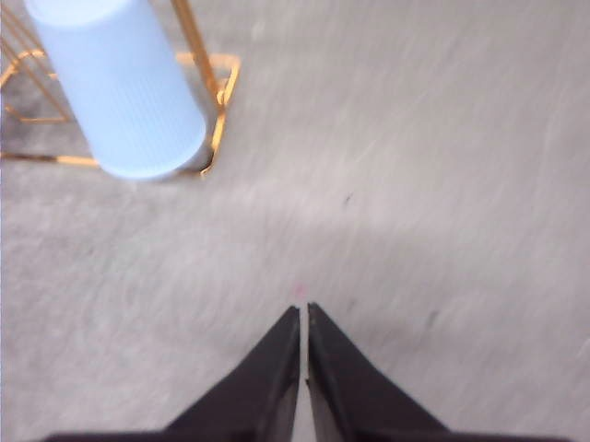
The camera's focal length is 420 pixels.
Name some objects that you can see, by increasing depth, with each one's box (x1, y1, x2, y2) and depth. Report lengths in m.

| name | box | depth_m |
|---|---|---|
| light blue cup | [26, 0, 206, 179] | 0.231 |
| gold wire rack | [0, 0, 241, 178] | 0.415 |

